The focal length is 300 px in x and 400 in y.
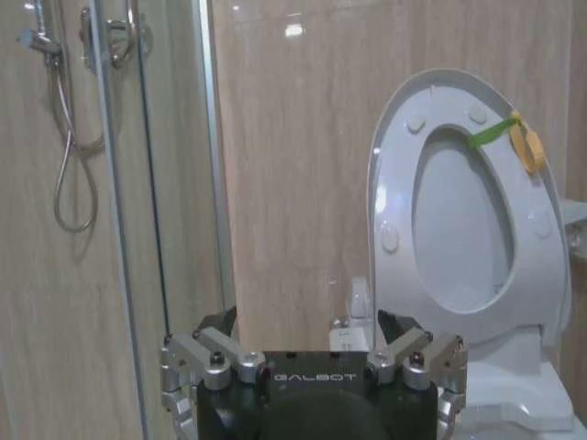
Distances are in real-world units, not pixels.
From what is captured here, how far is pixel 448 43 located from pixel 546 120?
357 mm

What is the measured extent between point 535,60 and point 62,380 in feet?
5.83

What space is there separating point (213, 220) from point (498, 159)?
2.558 feet

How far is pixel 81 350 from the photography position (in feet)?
3.48

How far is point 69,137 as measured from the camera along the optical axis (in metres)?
0.99

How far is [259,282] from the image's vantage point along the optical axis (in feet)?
3.32

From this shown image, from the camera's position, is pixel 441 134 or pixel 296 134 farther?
pixel 296 134

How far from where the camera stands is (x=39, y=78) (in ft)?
3.25

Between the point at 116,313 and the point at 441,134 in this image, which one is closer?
the point at 441,134

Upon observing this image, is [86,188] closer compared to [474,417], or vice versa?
[474,417]

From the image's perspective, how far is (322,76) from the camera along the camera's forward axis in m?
0.93

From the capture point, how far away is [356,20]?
904 mm

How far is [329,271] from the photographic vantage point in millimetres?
991

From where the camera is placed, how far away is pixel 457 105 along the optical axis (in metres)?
0.65

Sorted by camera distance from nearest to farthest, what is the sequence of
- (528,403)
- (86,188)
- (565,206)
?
(528,403) < (565,206) < (86,188)

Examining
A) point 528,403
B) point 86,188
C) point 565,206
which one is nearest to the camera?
point 528,403

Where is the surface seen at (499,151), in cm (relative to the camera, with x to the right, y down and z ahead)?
(42.7, -11.2, 61.9)

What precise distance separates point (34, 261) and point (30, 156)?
0.908 feet

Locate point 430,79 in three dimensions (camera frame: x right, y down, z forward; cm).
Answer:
(30.2, -24.2, 66.7)

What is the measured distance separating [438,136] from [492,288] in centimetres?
28.2

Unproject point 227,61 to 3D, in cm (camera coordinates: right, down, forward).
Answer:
(-21.8, -38.4, 94.6)

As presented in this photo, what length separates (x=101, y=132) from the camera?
3.275 ft

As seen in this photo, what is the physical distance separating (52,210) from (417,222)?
117.7 cm
